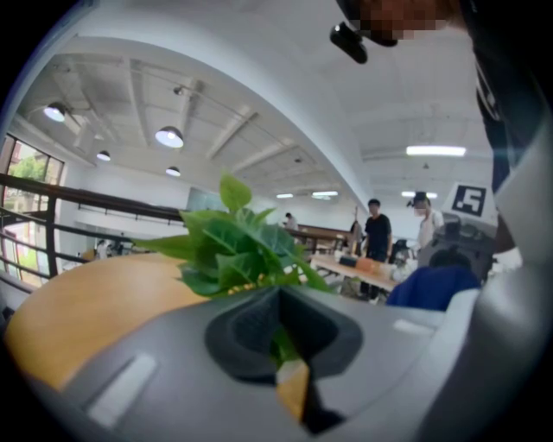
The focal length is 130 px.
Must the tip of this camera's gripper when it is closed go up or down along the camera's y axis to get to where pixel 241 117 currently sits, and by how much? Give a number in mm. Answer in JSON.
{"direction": "up", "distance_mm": 2962}

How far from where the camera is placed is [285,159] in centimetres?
465.8

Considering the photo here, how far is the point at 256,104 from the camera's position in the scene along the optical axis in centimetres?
105.5

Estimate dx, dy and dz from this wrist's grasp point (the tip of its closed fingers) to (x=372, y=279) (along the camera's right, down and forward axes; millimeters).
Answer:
(765, 415, 758)

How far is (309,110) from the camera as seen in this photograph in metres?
1.466

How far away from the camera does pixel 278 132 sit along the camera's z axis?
11.295 ft

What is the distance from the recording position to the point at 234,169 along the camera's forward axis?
624.1 cm

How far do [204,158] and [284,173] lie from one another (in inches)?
159.81

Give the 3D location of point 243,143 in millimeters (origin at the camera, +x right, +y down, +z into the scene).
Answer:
(-1276, -2899, 4291)

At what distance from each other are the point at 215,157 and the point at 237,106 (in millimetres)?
3532

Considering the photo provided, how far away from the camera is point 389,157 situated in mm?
2835

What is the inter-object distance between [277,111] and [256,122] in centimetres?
264.5

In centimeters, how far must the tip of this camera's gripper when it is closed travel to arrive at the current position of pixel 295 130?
175.2

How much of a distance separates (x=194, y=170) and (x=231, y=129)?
3.122 meters

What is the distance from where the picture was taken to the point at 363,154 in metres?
3.305

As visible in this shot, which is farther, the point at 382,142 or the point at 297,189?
the point at 297,189

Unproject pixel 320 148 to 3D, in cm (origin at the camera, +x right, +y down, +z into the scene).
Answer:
(63.1, -107.0, 170.0)

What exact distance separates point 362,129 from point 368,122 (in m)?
0.272

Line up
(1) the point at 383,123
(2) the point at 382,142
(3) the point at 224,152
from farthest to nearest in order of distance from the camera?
1. (3) the point at 224,152
2. (2) the point at 382,142
3. (1) the point at 383,123

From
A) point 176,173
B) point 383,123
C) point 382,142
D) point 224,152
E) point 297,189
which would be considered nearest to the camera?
point 383,123

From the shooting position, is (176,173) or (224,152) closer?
(176,173)

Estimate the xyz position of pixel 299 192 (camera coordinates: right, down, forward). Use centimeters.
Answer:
(114.6, -154.2, 673.5)

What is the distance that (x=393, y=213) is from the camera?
463.5 cm

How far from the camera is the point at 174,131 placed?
1580mm

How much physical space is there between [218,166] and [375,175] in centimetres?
712.0

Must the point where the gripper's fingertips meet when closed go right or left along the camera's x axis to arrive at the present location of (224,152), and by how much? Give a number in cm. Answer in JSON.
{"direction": "left", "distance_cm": 232.9}

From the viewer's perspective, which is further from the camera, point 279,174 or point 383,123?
point 279,174
